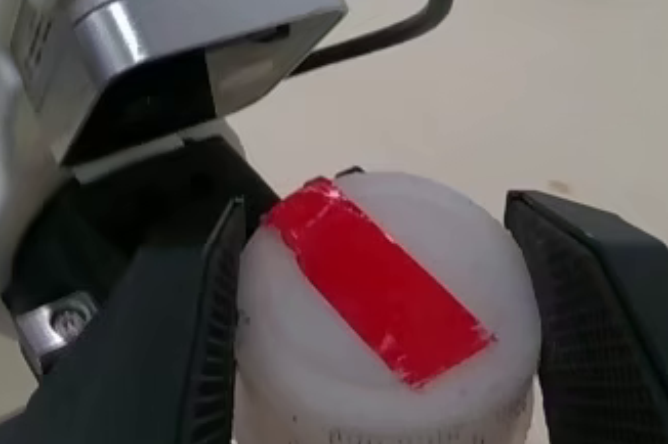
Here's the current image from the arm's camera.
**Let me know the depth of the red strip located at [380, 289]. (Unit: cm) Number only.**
9.2

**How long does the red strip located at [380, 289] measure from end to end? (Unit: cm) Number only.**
2.9

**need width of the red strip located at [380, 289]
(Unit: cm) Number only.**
1.1

